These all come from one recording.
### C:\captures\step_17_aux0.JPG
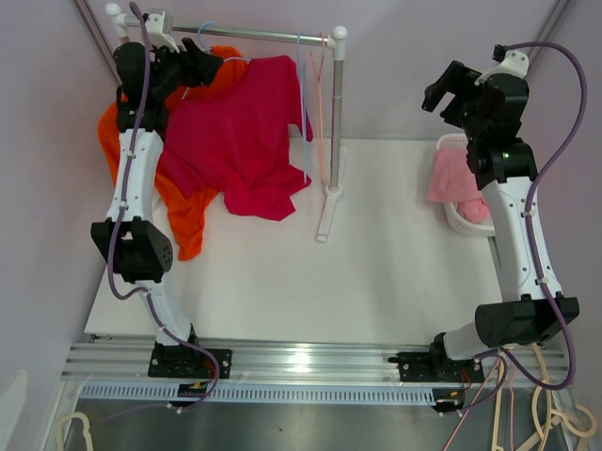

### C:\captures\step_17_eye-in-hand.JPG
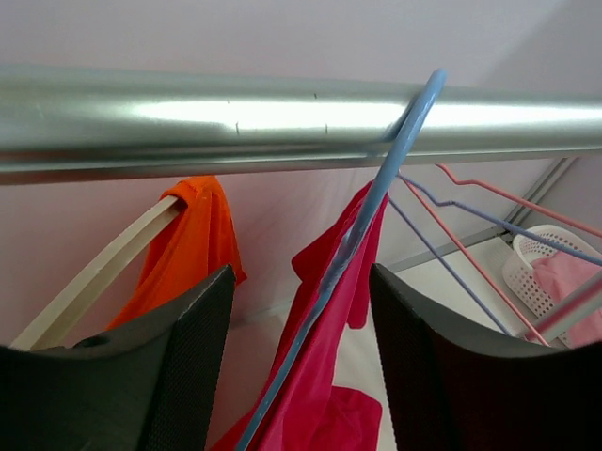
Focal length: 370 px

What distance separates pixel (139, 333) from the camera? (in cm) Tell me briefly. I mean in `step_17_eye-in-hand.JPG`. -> 8.1 cm, roughly.
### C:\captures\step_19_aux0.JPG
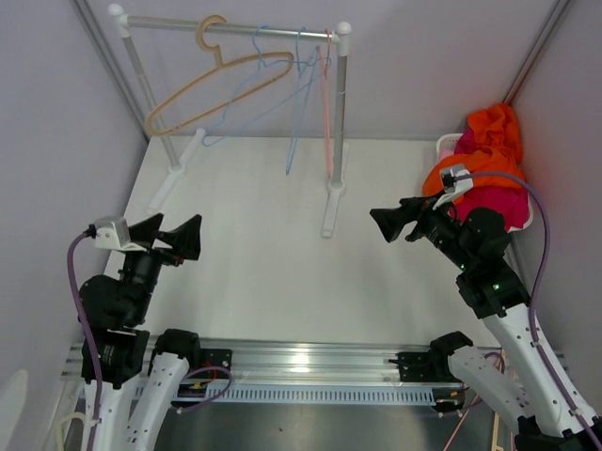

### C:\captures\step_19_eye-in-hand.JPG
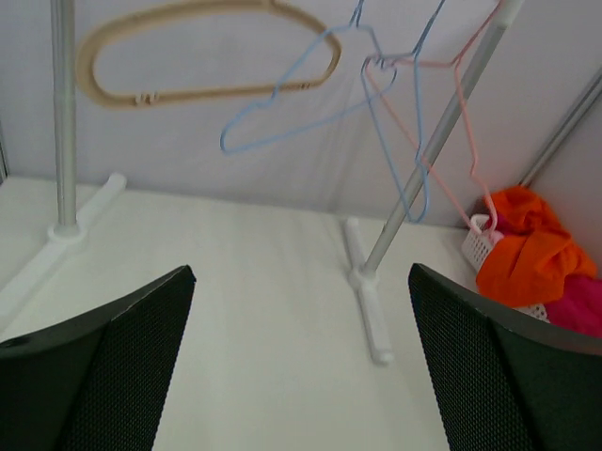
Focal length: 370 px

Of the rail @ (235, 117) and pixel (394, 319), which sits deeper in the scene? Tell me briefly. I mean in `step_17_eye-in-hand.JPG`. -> Pixel (394, 319).
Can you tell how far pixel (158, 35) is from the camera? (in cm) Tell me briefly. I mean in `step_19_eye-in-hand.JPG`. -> 58.5 cm or so.
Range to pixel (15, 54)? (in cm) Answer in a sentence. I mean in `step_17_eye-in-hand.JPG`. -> Its depth is about 22.0 cm.
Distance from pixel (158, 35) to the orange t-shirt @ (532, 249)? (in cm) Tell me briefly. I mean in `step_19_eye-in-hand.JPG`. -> Roughly 79.8 cm in a straight line.
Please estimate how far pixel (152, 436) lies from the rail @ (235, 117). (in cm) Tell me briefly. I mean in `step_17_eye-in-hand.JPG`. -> About 6.6 cm.
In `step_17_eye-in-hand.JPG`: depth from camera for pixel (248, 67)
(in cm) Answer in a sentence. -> It's roughly 30.1 cm from the lens.
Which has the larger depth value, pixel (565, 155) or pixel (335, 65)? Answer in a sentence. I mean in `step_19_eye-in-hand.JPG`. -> Pixel (565, 155) is deeper.
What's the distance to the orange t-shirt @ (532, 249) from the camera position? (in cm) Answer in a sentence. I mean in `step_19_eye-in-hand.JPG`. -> I'd estimate 74.3 cm.
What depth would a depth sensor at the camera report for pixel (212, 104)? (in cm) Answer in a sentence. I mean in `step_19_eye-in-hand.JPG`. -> The camera is 68.0 cm from pixel (212, 104).
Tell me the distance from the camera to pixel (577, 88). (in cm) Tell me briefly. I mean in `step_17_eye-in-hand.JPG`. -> 61.6 cm.
